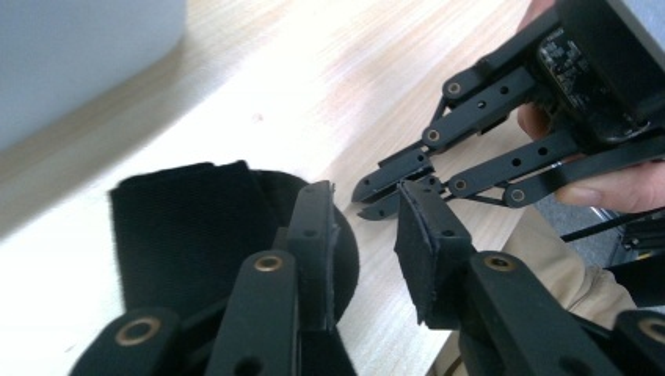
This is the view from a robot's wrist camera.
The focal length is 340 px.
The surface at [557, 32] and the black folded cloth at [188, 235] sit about 158 mm from each other.
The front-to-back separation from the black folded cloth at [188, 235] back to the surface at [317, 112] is 56 mm.
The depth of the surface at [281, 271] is 65 mm.
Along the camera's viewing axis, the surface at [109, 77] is 138 mm out.
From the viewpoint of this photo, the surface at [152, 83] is 159 mm away.
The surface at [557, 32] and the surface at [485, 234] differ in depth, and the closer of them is the surface at [557, 32].
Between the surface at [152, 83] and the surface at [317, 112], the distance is 81 mm.
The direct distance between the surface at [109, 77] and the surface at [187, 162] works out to 45 mm.
